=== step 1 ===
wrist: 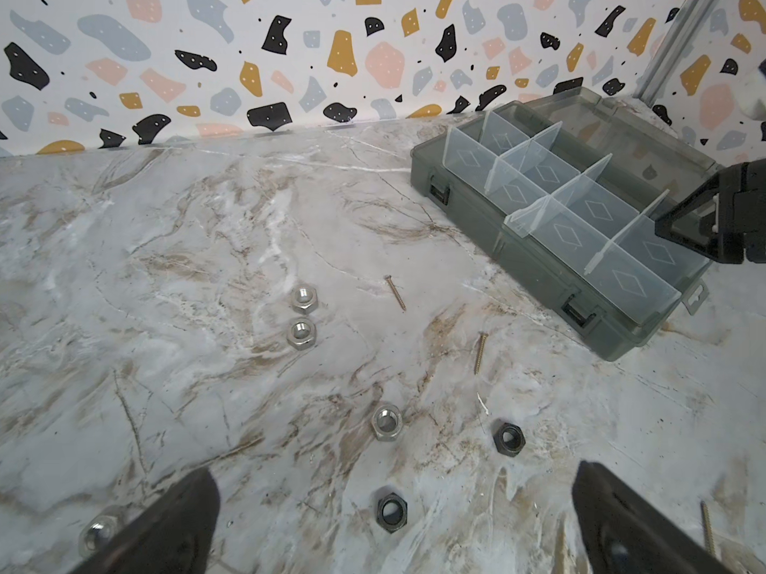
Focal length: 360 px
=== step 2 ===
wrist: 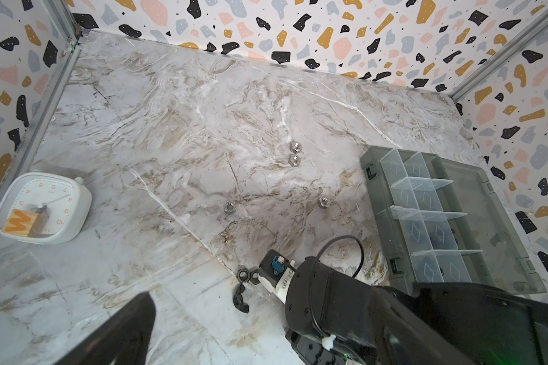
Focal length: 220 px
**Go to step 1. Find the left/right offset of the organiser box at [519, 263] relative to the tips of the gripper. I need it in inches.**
5.1 in right to line up with the organiser box at [519, 263].

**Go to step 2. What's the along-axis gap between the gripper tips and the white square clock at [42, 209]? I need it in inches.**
8.1 in from the fingertips.

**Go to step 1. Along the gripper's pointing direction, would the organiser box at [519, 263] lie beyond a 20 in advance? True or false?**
false

